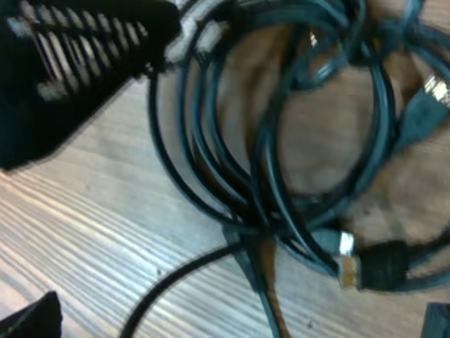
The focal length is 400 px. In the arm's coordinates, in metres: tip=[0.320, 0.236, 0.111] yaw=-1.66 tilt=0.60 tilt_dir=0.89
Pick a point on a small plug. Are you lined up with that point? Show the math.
Small plug: pixel (427, 110)
Where the gripper would land if lowered straight down: (365, 224)
Gap right in the picture: about 0.027 m
Gap up in the picture: about 0.057 m
Picture right, in the arm's axes = (cos(yaw), sin(yaw)) = (cos(-1.66), sin(-1.66)) = (-0.089, -0.996)
Picture up, in the arm's axes = (-sin(yaw), cos(yaw)) = (0.996, -0.089)
Move = gap right * picture right + gap up * picture up = 0.027 * (-0.089, -0.996) + 0.057 * (0.996, -0.089) = (0.054, -0.032) m
New position = tip + move = (0.320, 0.236) + (0.054, -0.032) = (0.374, 0.204) m
Length of the move = sqrt(0.054^2 + (-0.032)^2) = 0.063 m
Lined up (within 0.02 m)? 0.063 >= 0.02, so no
